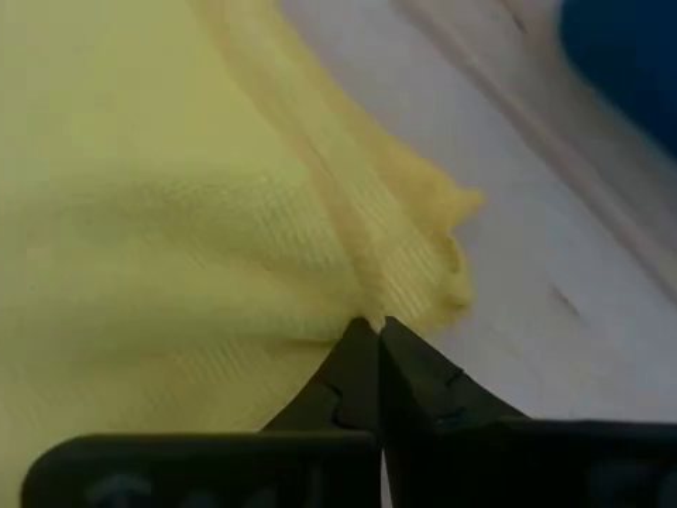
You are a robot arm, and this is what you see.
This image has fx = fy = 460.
**Question:** depth of the spot at 209,31
Answer in centimetres.
**Answer:** 11.6

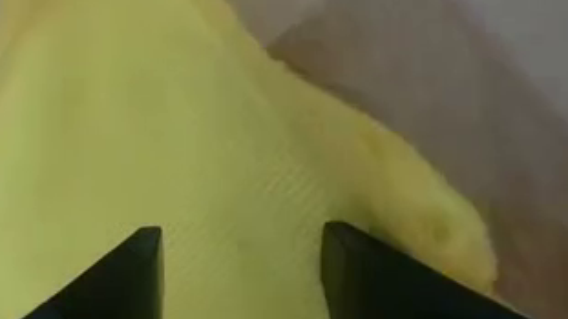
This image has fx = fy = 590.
**Question:** depth of the spot at 53,164
Answer in centimetres.
**Answer:** 14.0

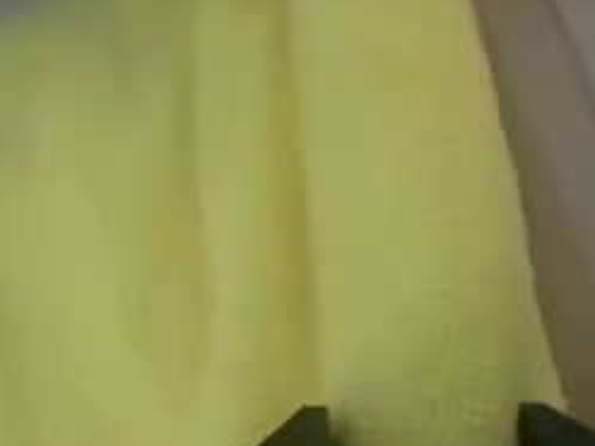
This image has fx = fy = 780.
**Question:** depth of the spot at 193,42
Answer in centimetres.
**Answer:** 16.3

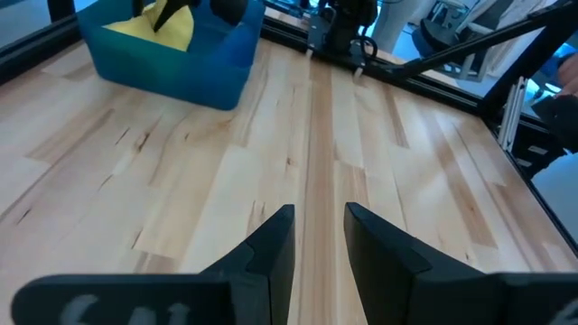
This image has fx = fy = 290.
**Question:** depth of the spot at 326,291
Answer in centimetres.
**Answer:** 25.0

